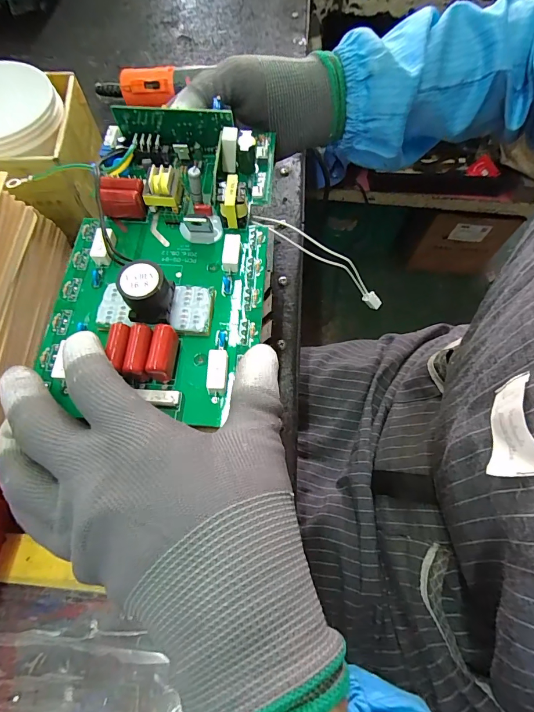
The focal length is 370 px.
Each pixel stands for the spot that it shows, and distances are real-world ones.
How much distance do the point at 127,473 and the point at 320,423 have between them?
0.335m

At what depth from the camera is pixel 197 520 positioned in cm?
13.3

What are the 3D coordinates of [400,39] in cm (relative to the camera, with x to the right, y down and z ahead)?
(10.7, -25.4, 29.4)

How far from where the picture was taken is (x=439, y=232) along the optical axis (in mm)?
1140

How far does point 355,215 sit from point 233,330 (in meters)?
1.101

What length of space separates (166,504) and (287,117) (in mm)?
287

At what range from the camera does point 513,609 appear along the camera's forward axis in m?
0.187

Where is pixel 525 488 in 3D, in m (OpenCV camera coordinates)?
(0.125, 0.064, 0.177)

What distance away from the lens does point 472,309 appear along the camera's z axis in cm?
129.0

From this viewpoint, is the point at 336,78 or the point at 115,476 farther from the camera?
the point at 336,78

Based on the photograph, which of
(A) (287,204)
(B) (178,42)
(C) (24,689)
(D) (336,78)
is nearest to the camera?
(C) (24,689)

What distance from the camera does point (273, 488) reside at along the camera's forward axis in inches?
5.81

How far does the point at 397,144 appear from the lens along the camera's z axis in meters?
0.305

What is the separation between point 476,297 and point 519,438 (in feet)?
4.215

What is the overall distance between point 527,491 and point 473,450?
50 mm

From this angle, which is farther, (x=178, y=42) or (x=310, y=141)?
(x=178, y=42)

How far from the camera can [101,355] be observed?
174mm

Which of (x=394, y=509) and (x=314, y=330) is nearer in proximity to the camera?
(x=394, y=509)

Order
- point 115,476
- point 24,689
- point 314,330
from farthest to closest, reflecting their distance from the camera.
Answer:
point 314,330 → point 24,689 → point 115,476

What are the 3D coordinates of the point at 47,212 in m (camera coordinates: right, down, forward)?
(-0.176, -0.115, 0.293)

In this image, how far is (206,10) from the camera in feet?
1.765

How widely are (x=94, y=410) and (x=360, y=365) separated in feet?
1.183

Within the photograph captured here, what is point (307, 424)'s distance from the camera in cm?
45.1
